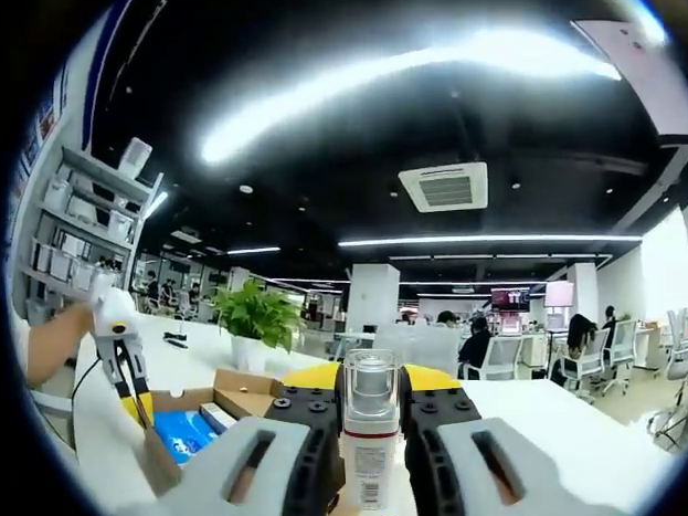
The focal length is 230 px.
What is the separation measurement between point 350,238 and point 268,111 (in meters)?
2.931

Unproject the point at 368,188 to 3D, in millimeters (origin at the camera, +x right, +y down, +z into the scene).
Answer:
(308, -907, 2924)

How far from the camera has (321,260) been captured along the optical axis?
5.091 meters

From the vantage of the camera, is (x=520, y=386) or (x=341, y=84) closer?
(x=520, y=386)

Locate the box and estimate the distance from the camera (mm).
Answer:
(230, 392), 325 mm

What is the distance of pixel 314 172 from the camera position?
2.773 metres

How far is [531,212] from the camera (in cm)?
252.5

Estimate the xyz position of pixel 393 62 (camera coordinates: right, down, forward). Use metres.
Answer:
(0.330, -1.474, 1.255)

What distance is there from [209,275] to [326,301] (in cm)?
302.6

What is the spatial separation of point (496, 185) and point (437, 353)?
232.1 centimetres

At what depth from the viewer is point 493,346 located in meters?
1.804

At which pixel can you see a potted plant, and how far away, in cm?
(257,318), 76.3 cm

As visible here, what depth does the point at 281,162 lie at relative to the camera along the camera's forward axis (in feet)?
8.670

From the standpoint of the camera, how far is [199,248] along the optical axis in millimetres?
5075

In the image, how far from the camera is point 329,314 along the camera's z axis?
5028mm

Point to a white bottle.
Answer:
(367, 452)

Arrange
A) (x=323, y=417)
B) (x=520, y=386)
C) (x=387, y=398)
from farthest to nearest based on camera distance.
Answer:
(x=520, y=386), (x=387, y=398), (x=323, y=417)

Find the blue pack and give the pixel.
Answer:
(186, 431)

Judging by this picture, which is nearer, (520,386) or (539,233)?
(520,386)

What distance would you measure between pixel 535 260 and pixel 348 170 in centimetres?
454.0

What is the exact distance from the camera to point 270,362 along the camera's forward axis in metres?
0.931
